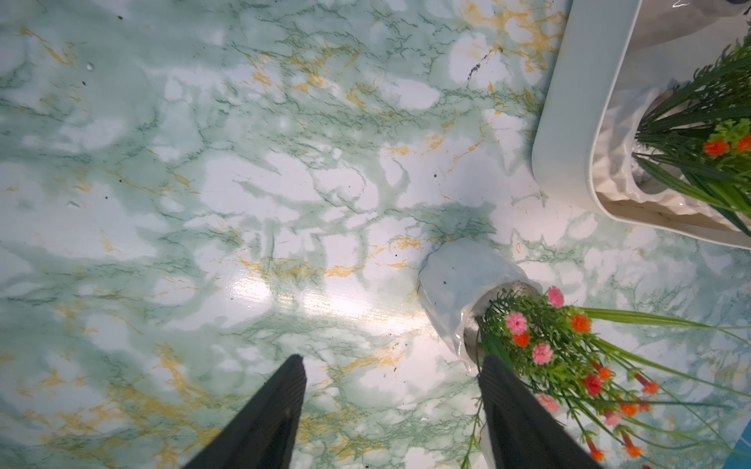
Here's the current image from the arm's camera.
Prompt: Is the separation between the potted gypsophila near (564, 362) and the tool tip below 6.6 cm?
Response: no

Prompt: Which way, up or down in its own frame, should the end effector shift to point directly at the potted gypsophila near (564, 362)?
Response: down

